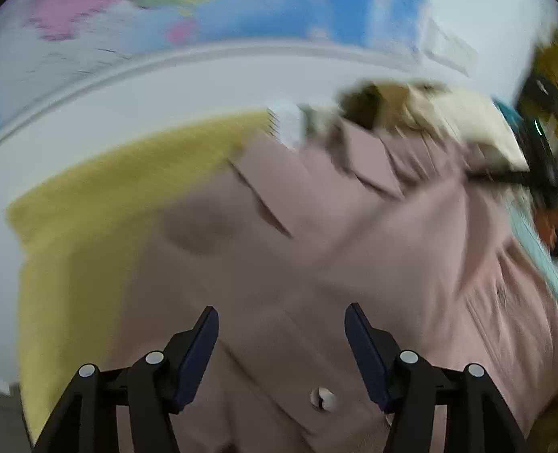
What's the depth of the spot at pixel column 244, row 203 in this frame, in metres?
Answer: 0.230 metres
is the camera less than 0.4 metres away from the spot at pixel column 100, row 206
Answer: Yes
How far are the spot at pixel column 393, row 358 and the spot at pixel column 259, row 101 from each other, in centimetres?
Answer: 32.9 centimetres
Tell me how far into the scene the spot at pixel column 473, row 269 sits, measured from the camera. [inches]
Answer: 8.4 inches
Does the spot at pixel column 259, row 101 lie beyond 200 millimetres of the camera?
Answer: Yes
